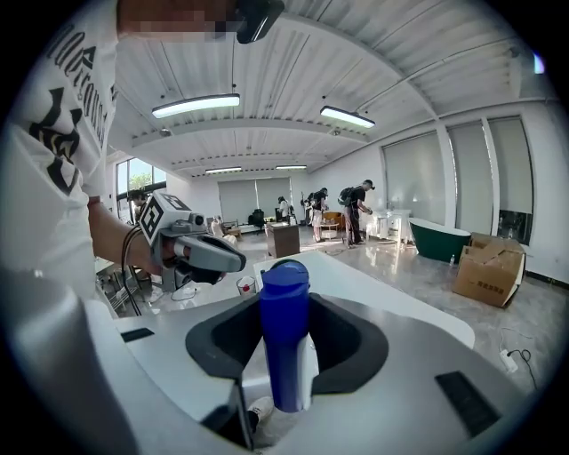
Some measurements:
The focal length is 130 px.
[INFO] nearest to cam (point column 360, row 279|point column 246, row 198): point column 360, row 279
[INFO] lens-to-point column 176, row 159 distance: 3.09 metres
[INFO] viewer distance to point column 229, row 153: 3.66 metres
[INFO] point column 184, row 188 z distance from camera: 4.64 metres
[INFO] camera range gap point column 257, row 152 over point column 295, row 126: 1.50 metres
[INFO] distance from point column 246, row 198 to point column 257, row 152: 1.88 metres
